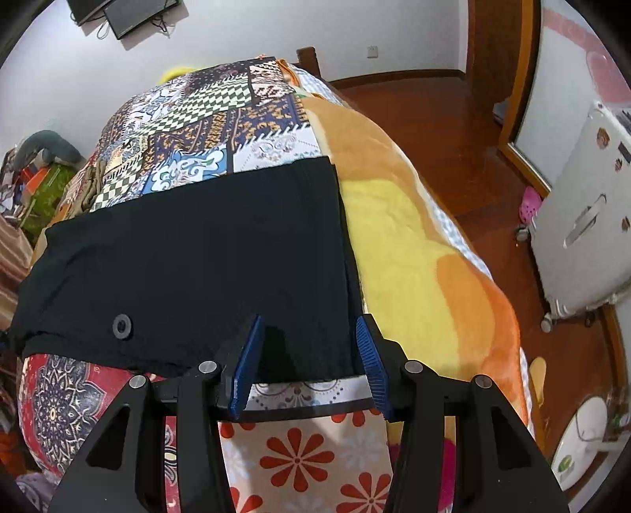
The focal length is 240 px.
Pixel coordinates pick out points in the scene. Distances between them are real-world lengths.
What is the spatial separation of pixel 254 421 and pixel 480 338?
156mm

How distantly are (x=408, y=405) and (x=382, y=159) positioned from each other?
0.239 meters

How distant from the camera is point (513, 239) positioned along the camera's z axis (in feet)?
2.175

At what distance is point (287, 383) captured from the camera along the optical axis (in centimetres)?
12.5

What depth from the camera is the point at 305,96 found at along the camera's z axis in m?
0.291

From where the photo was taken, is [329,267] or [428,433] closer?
[428,433]

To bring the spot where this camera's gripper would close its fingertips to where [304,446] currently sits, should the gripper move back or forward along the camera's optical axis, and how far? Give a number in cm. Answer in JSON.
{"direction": "back", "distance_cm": 2.2}

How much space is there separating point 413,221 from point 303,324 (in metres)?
0.143

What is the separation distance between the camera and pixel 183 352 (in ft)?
0.415

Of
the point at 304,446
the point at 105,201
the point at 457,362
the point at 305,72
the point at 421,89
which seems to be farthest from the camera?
the point at 421,89

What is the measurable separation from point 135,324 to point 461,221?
3.066ft

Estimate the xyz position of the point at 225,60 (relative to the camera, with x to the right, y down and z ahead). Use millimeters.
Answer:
(-490, -1199, 1012)

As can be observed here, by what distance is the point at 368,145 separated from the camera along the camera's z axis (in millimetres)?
245

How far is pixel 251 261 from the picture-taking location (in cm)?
15.9

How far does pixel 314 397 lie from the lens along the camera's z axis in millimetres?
122

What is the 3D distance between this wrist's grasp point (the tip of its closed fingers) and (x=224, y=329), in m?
0.051

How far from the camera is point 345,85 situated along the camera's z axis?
4.423 feet

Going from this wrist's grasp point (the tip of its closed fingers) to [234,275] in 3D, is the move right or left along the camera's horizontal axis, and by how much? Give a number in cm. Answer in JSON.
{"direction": "left", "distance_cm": 5.0}

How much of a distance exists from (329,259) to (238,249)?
2.49 inches

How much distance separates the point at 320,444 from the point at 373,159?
0.253 m

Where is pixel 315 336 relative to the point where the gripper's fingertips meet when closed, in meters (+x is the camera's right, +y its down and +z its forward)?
(0.003, 0.005, 0.003)

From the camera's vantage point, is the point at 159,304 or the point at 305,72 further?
the point at 305,72

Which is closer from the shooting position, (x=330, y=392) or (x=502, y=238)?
(x=330, y=392)

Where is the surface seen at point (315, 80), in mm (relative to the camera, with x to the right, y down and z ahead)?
(20, -523, 560)

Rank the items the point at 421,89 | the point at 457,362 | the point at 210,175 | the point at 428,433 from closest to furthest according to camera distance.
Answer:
the point at 428,433
the point at 457,362
the point at 210,175
the point at 421,89

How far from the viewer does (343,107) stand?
0.922ft

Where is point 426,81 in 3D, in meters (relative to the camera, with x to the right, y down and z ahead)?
(0.900, -1.372, 1.302)
